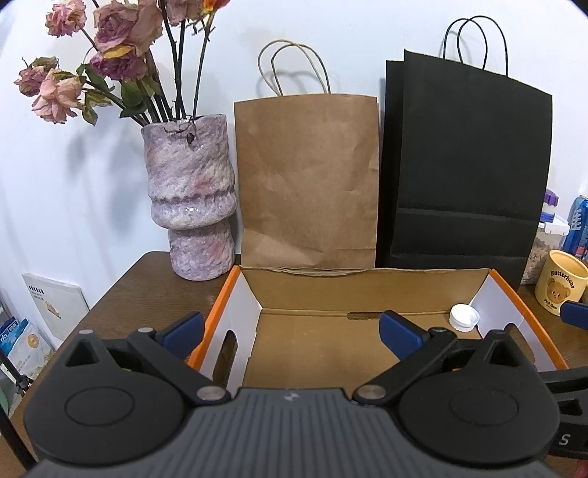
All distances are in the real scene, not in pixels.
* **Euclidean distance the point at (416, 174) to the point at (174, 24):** 32.7 centimeters
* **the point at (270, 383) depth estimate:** 24.7 centimeters
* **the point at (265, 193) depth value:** 39.3 centimeters
